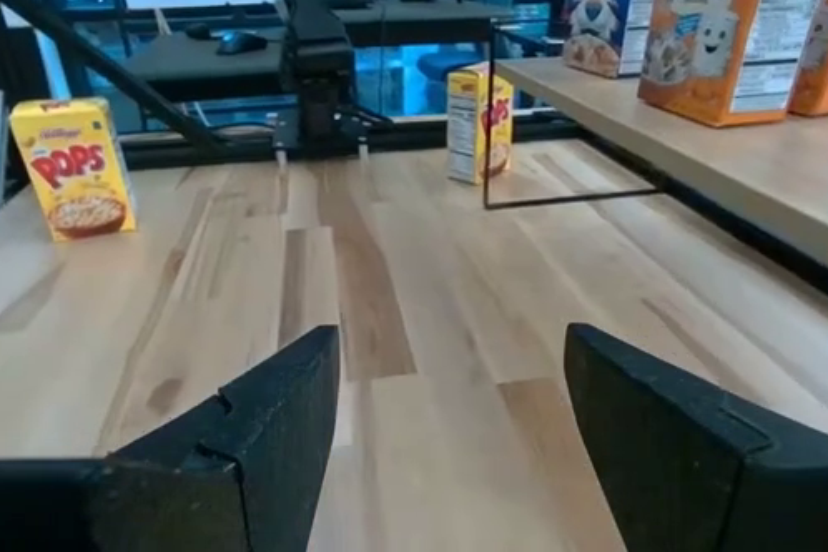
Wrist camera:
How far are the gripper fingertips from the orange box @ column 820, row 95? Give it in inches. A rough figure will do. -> roughly 12 in
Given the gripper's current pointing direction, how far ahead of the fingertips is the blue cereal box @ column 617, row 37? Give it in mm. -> roughly 323 mm
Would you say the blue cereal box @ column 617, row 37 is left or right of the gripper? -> right
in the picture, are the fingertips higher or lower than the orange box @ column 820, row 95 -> lower
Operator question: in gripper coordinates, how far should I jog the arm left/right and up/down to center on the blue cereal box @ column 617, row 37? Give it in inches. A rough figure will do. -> right by 6 in / up by 3 in
